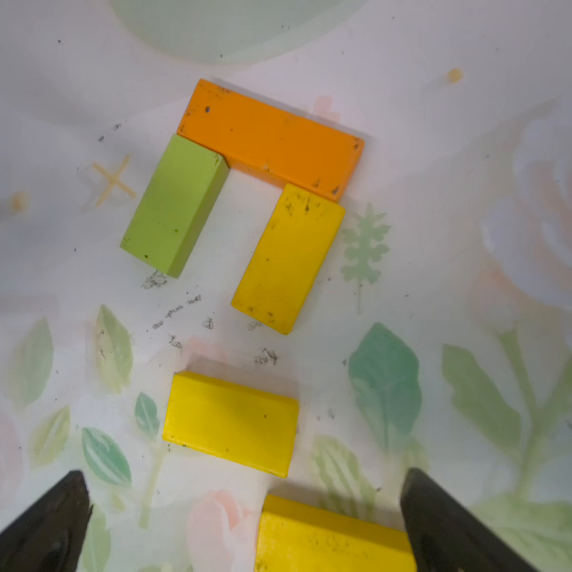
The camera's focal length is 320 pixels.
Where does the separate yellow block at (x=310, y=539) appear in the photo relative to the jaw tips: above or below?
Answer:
below
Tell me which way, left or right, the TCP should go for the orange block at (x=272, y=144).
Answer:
right
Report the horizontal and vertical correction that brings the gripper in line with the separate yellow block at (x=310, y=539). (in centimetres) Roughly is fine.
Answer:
right 3 cm, down 6 cm
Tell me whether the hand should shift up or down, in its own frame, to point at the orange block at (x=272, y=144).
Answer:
up
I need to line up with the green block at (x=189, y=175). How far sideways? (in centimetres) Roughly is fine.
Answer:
left 3 cm
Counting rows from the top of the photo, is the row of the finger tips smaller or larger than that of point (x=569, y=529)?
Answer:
smaller
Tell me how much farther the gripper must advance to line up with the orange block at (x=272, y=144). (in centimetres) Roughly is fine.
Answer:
10 cm
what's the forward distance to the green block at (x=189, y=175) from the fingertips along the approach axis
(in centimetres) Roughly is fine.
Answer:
10 cm
